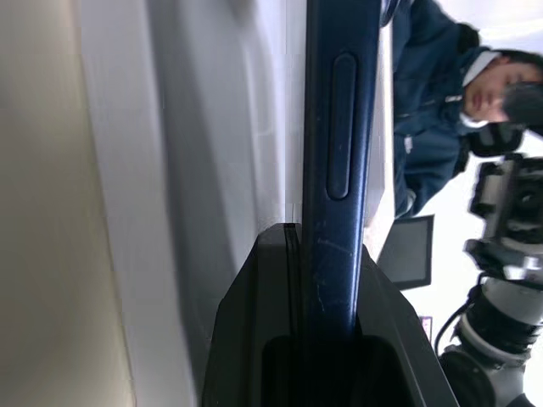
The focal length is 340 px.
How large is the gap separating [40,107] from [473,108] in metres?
1.02

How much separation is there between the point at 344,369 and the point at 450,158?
1003 mm

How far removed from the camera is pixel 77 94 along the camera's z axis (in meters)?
0.08

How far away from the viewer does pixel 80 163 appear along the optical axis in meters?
0.08

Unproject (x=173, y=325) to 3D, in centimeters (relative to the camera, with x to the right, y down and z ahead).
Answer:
(-2.4, 3.0, 8.3)

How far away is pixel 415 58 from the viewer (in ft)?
2.82

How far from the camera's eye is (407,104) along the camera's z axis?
2.866 ft

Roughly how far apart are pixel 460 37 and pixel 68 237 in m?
1.10

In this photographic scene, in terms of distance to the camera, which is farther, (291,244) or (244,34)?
(244,34)

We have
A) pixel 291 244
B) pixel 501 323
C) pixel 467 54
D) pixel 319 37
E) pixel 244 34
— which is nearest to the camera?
pixel 319 37

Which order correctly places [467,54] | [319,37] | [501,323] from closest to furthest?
1. [319,37]
2. [501,323]
3. [467,54]

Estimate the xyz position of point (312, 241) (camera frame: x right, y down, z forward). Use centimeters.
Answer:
(0.7, 0.6, 5.8)

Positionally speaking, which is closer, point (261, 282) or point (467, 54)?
point (261, 282)

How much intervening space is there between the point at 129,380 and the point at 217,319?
0.129ft

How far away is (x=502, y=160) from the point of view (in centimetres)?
21.2

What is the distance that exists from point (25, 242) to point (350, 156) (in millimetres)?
70

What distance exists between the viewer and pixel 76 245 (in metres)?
0.08

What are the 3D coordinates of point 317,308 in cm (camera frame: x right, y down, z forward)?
(0.8, 1.8, 5.9)

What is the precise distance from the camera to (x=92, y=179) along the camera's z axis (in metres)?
0.08

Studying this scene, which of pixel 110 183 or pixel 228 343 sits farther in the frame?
pixel 110 183

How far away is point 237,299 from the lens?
0.219 ft

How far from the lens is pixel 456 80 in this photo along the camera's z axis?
0.89 m

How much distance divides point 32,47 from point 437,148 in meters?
1.00
